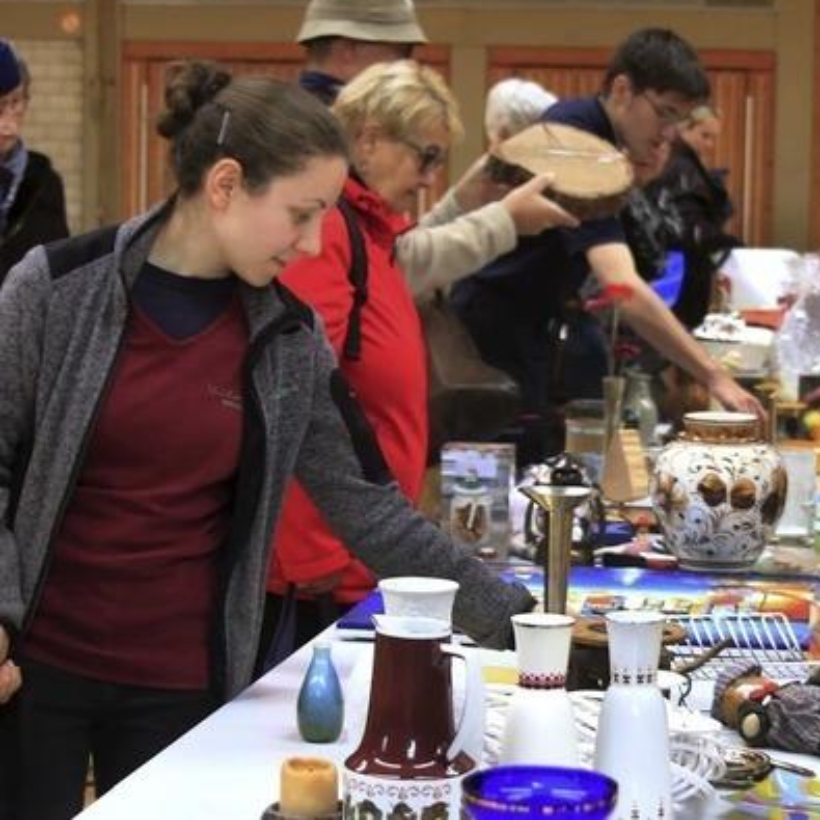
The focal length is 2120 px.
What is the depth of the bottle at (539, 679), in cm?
190.7
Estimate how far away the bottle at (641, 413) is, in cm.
515.6
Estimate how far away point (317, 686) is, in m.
2.35
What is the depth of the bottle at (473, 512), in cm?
372.7
